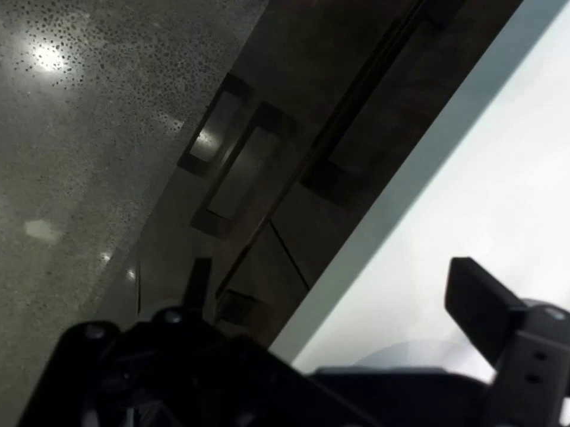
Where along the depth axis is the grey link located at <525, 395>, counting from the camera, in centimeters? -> The camera is 8.1 centimeters from the grey link located at <525, 395>.
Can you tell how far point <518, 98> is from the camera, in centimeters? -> The camera is 32.8 centimeters from point <518, 98>.
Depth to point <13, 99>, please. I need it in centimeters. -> About 95.7 centimeters from the camera.
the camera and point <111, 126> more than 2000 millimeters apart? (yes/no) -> no
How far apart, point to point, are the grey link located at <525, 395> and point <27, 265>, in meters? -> Approximately 1.300 meters.
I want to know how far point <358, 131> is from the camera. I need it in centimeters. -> Approximately 44.7 centimeters.
